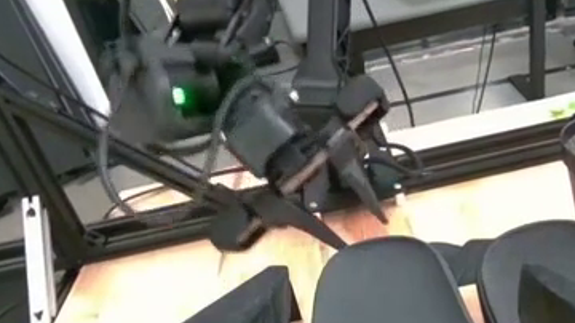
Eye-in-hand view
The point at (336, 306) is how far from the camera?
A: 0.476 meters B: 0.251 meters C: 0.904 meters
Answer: B
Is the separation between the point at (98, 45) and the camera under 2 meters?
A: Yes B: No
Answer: B
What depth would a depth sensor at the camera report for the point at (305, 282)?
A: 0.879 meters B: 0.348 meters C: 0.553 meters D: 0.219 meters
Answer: C
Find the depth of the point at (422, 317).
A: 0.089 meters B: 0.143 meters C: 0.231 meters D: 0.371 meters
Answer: C
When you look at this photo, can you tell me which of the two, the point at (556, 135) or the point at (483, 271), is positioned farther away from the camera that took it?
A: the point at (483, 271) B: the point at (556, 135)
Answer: B
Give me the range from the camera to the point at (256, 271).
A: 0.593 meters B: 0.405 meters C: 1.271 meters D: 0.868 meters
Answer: A
